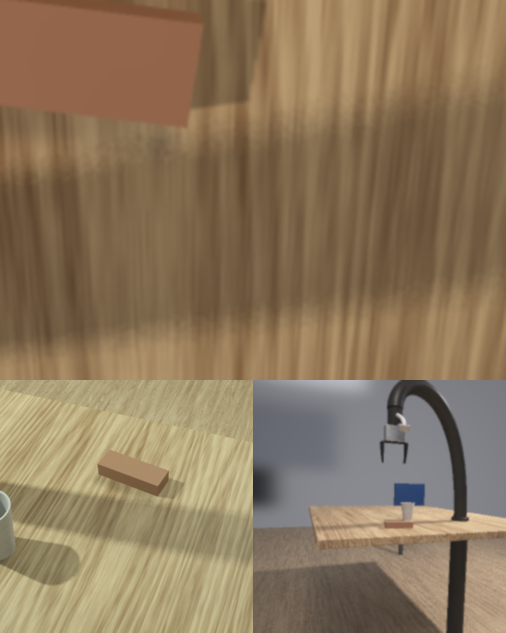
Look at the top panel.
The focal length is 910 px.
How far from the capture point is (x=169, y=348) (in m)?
0.427

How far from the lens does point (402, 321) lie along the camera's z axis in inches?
17.25

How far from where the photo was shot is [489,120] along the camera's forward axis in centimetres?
40.7

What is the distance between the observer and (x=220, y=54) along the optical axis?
380mm

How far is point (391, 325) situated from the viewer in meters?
0.438

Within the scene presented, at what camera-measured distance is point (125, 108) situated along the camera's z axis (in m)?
0.357
